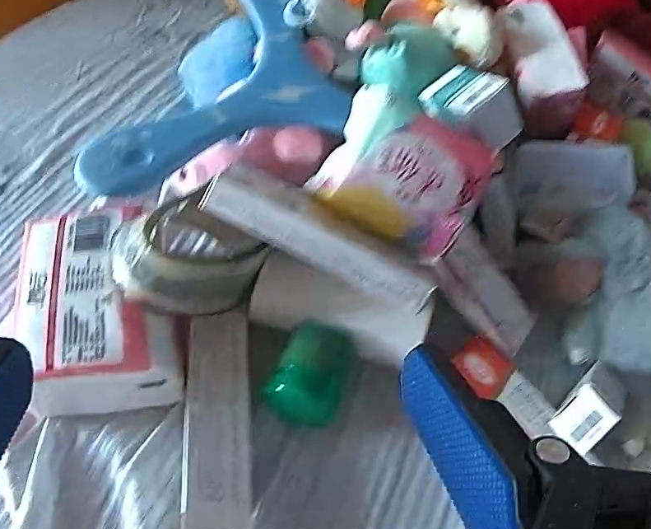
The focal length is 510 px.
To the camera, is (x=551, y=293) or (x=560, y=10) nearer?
(x=551, y=293)

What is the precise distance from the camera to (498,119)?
10.89 inches

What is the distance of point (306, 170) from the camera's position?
292mm

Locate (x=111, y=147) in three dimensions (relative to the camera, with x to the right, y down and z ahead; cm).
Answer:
(-11.8, -6.5, 25.9)

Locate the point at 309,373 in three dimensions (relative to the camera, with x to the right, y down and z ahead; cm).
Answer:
(-0.7, 5.4, 24.8)

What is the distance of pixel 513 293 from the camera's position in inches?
10.35

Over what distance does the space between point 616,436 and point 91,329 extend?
12.60 inches

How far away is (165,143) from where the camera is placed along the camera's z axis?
10.49 inches

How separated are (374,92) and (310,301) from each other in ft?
0.401

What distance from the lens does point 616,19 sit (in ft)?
1.372

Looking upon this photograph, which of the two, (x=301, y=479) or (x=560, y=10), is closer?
(x=301, y=479)

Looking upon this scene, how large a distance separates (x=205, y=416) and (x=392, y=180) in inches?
6.08

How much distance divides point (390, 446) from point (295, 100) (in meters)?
0.213

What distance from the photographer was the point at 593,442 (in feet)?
0.821

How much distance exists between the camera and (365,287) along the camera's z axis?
0.807 ft

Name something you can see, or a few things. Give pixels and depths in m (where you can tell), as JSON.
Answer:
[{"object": "pink-white box", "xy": [83, 309], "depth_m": 0.247}, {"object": "green bottle", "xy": [309, 375], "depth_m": 0.248}, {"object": "white ruler", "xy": [215, 441], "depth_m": 0.246}, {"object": "blue plastic hanger", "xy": [239, 111]}]

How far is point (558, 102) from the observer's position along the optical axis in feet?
1.092

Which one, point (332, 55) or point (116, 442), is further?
point (332, 55)
